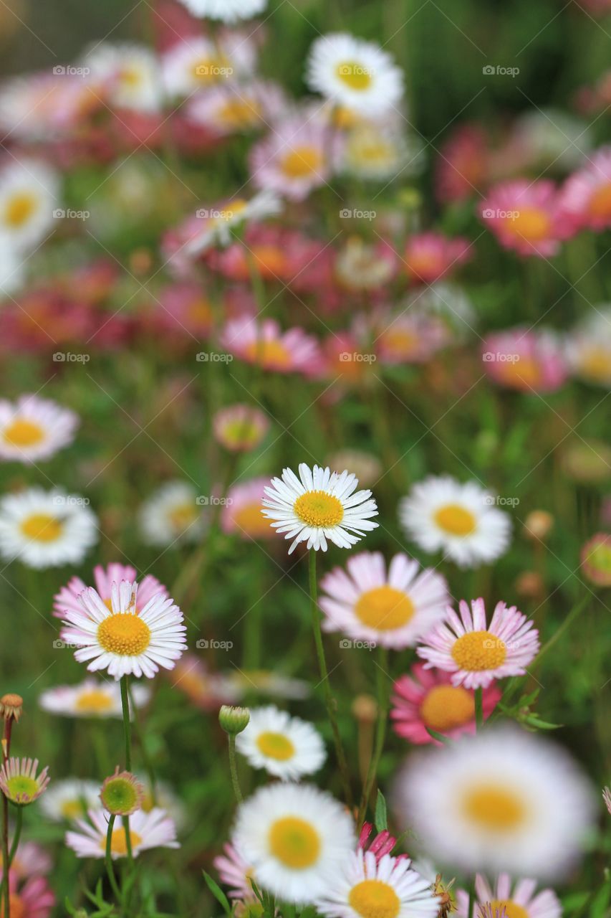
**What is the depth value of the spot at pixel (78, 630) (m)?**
Looks like 0.205 m.

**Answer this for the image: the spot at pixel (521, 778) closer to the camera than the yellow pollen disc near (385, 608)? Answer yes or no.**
Yes

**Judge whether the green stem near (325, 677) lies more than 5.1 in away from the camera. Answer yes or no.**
Yes

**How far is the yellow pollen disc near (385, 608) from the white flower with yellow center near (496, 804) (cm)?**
Close to 8.2 cm.

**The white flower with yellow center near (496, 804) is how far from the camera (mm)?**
Close to 158 mm.

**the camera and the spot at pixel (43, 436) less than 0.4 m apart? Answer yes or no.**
Yes

